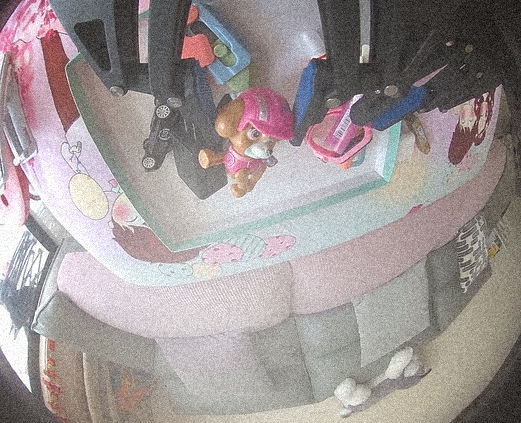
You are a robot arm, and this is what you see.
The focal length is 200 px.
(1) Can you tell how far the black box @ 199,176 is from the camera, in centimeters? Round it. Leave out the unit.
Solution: 14
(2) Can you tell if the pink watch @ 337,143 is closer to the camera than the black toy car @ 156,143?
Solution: No
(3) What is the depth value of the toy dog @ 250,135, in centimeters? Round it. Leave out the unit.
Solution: 10
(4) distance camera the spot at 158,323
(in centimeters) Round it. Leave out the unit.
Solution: 47
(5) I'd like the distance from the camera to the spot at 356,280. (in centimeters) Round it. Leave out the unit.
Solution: 52
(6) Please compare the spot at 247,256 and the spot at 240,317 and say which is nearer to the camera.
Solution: spot at 247,256
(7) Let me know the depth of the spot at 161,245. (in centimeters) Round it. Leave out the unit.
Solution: 25
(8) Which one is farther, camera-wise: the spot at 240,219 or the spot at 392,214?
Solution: spot at 392,214
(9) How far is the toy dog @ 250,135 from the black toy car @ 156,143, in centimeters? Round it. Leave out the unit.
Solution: 8
